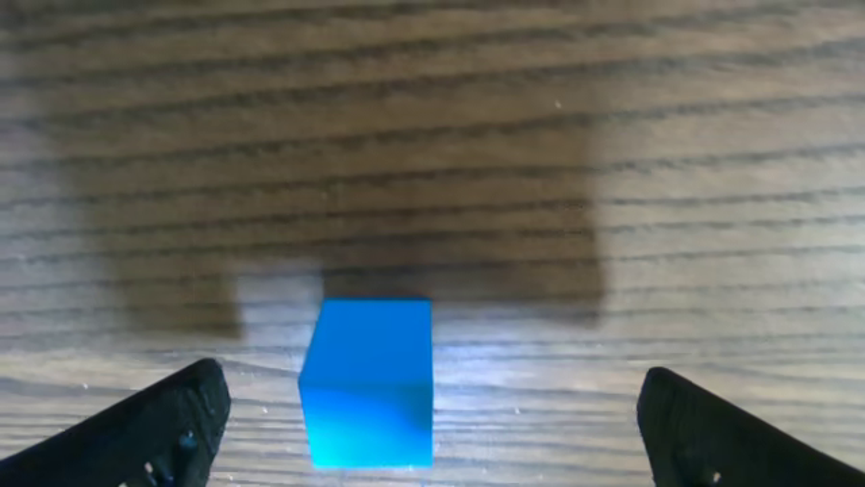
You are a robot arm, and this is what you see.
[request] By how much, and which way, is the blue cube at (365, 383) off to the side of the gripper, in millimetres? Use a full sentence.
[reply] Measured left/right from the fingertips, the blue cube at (365, 383) sits 13 millimetres to the left.
